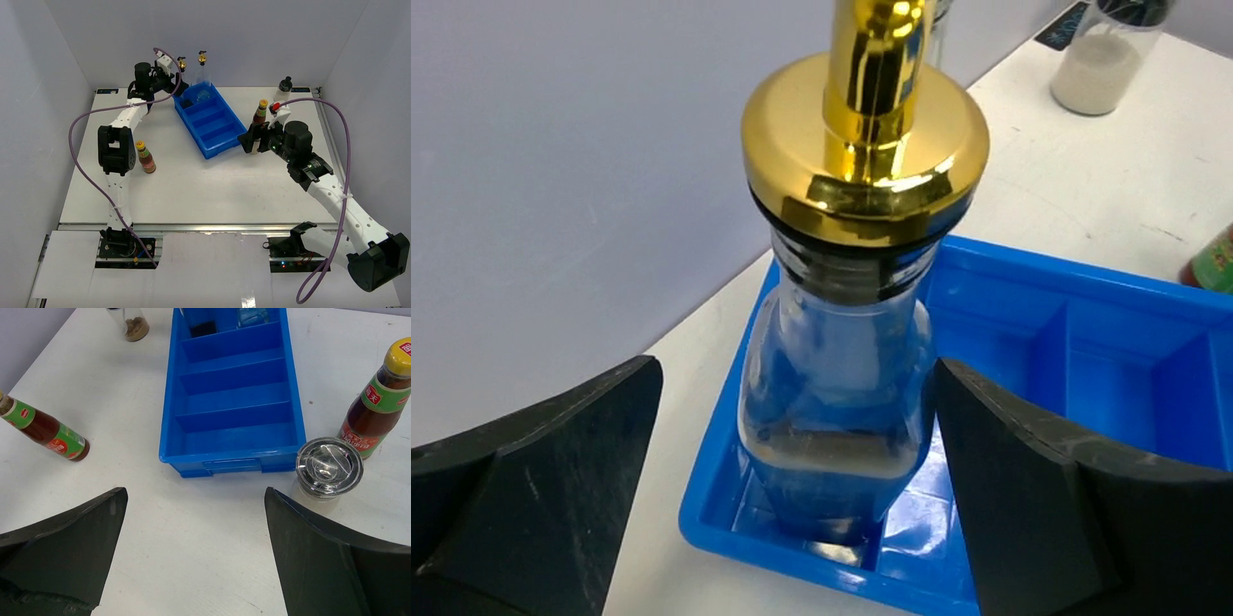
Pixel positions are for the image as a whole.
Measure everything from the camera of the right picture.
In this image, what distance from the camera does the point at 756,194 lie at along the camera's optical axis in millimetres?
72

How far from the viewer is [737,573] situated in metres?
0.29

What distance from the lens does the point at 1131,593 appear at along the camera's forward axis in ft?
0.20

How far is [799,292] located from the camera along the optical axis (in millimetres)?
88

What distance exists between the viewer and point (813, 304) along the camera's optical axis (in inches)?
3.54

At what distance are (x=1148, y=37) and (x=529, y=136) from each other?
0.48m

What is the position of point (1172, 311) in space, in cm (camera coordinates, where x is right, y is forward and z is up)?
(20.9, 28.9, 0.1)

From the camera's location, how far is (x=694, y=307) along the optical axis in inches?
14.84

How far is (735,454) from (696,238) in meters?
0.15

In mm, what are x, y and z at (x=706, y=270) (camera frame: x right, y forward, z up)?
(-75, 361, 31)

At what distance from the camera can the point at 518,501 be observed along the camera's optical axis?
8.2 cm

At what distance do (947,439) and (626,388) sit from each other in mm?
85

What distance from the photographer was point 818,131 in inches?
2.70

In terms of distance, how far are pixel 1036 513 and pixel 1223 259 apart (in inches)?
14.57

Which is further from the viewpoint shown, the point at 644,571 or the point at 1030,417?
the point at 644,571

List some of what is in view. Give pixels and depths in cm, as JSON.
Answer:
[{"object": "blue tray", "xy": [1014, 358], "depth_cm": 34.7}, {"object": "gold spout", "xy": [867, 161], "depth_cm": 6.7}]

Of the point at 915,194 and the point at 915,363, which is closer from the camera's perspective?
the point at 915,194

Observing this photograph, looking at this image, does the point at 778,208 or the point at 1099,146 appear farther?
the point at 1099,146
